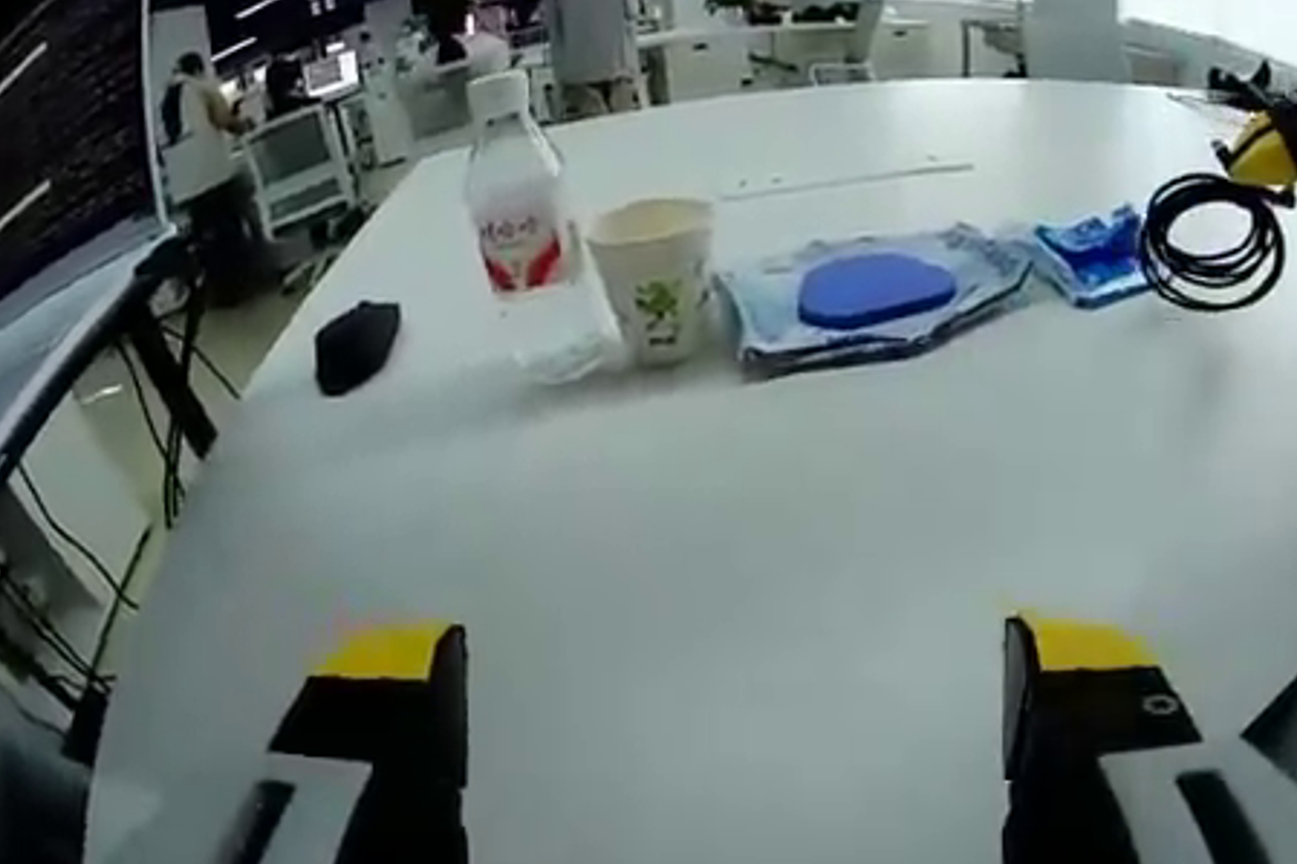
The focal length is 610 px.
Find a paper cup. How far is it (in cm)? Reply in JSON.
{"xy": [657, 278], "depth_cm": 31.8}
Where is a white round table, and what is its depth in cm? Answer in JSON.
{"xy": [749, 564], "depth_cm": 23.2}
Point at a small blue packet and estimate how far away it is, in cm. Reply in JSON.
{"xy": [1087, 249], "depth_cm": 39.8}
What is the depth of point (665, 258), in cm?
31.2
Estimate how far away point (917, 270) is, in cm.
39.9
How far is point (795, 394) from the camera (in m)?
0.319
